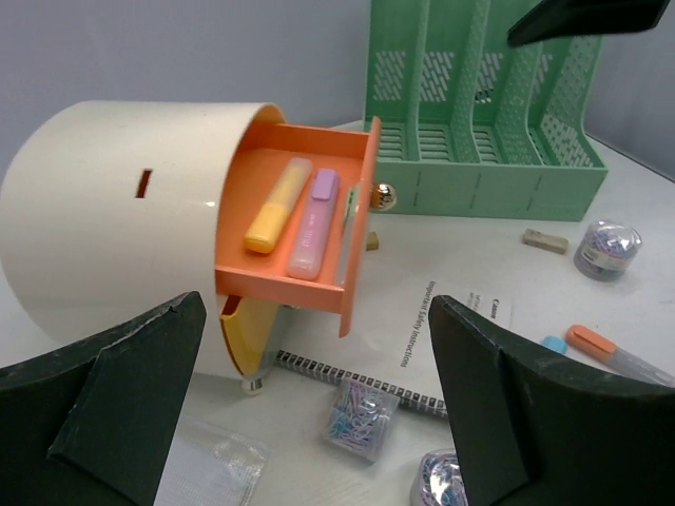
Check which of the surface at column 399, row 316 and the lilac highlighter located at column 314, row 221 is farther from the camera.
(A) the surface at column 399, row 316
(B) the lilac highlighter located at column 314, row 221
Answer: A
how far away is the yellow highlighter located at column 276, row 206 from the camera in this shot
(A) 690 millimeters
(B) 1003 millimeters
(C) 475 millimeters
(D) 327 millimeters
Answer: D
What's the z-distance of the cream drawer box located at column 105, row 211 from the camera?
(A) 272 millimeters
(B) 164 millimeters
(C) 59 millimeters
(D) 99 millimeters
Answer: A
Is it the green file rack located at column 485, row 190 or the surface at column 562, row 127 that's farther from the camera?
(A) the surface at column 562, row 127
(B) the green file rack located at column 485, row 190
Answer: A
